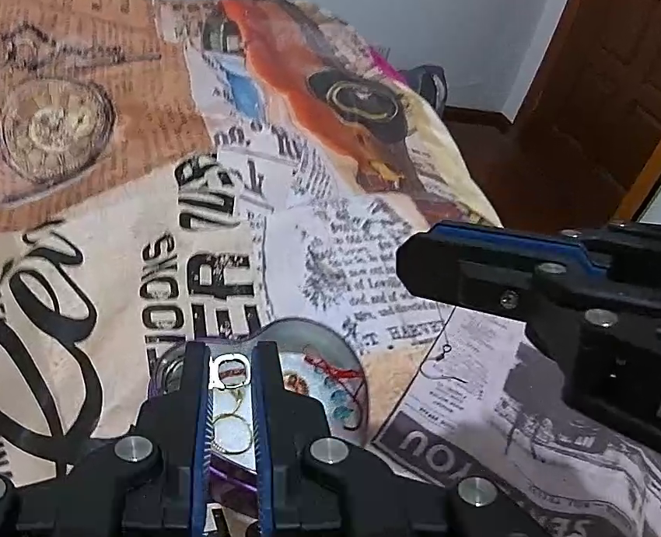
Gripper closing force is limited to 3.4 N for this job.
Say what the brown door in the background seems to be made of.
It seems to be made of wood.
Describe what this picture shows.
Black and blue robot gripper fingers reach over a small open container of jewelry resting on a cloth with a newspaper-style print, with a second gripper at the right and a brown door in the background.
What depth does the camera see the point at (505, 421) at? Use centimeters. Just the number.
26.5
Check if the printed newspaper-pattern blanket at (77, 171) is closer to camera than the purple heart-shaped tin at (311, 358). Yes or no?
No.
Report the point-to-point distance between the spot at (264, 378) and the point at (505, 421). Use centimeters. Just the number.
21.1
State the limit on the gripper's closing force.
The closing force is limited to 3.4 N.
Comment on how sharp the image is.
The image is somewhat soft and grainy, though the main objects are still recognizable.
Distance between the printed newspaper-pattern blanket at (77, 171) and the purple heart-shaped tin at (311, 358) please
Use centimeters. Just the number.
32.3
